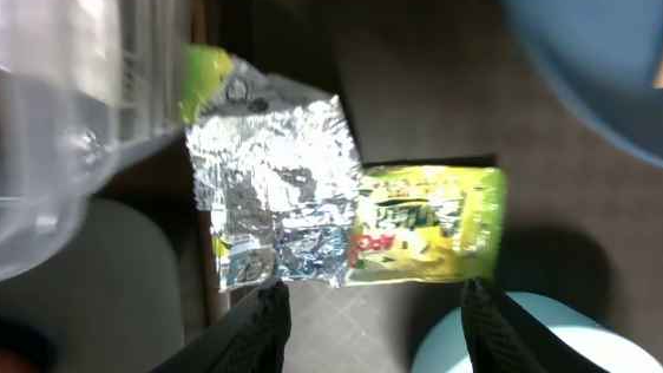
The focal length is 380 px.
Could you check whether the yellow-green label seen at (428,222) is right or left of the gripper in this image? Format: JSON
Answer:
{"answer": "right"}
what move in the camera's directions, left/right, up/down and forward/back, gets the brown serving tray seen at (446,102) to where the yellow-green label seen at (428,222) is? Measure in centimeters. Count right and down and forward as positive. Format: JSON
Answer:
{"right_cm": -0.7, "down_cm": 5.4, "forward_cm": 0.3}
